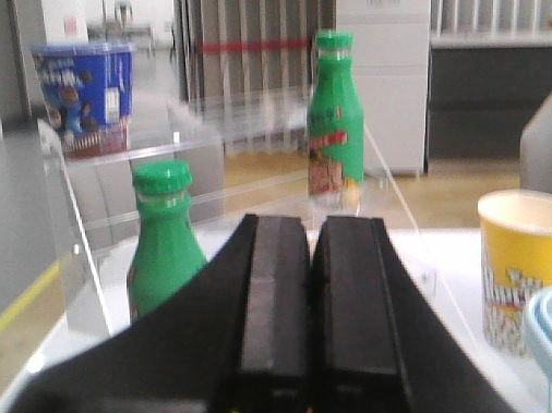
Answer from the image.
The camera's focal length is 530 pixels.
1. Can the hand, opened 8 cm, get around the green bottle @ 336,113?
Yes
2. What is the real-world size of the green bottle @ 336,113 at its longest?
17.9 cm
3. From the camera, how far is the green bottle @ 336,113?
58.2 cm
